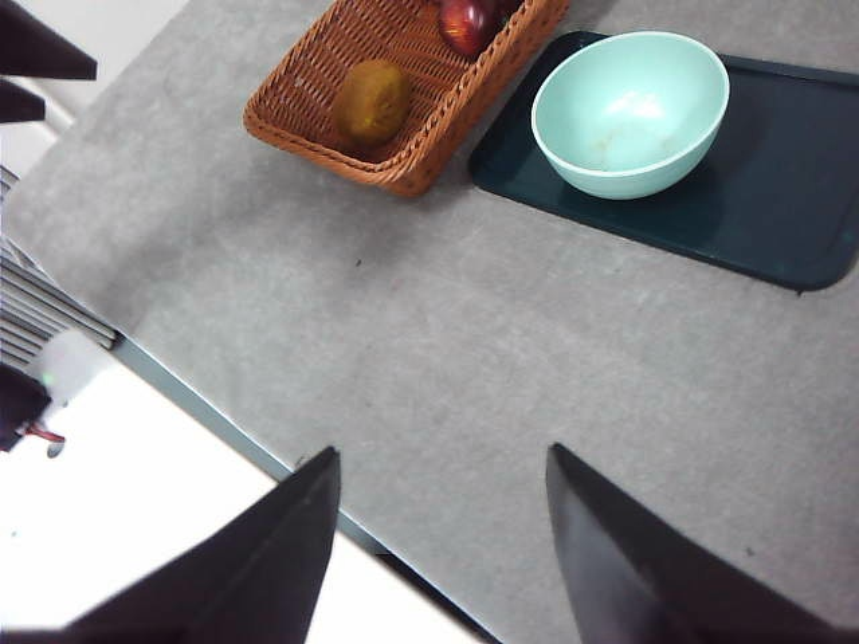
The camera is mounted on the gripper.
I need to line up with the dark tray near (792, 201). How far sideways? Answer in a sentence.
The lateral offset of the dark tray near (792, 201) from the gripper fingertips is 21.6 centimeters right.
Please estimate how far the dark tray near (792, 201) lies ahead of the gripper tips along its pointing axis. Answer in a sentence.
The axial distance from the jaws to the dark tray near (792, 201) is 27.0 centimeters.
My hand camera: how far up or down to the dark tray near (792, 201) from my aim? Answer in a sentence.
Looking through the wrist camera, the vertical separation between the gripper's forward line and the dark tray near (792, 201) is 0.5 centimeters up.
